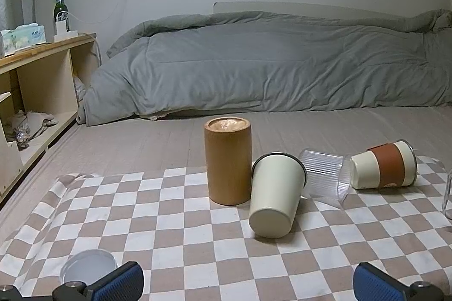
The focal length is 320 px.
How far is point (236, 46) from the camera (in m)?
1.127
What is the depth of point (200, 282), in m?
0.348
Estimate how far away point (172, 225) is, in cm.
43.9
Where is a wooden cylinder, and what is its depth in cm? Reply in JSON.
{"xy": [226, 134], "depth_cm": 43.0}
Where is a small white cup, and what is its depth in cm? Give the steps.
Position in the image: (278, 182)
Edges: (251, 193), (300, 197)
Size in pixels = √((300 − 251)² + (197 − 193)²) = 49 px
Actual size ≈ 6.4 cm
Distance = focal length × actual size ÷ size in pixels = 320 × 6.4 ÷ 49 = 41.8 cm
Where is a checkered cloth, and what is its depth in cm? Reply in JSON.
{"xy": [221, 288], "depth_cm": 34.1}
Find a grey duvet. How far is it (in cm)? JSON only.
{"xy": [231, 61], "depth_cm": 108.4}
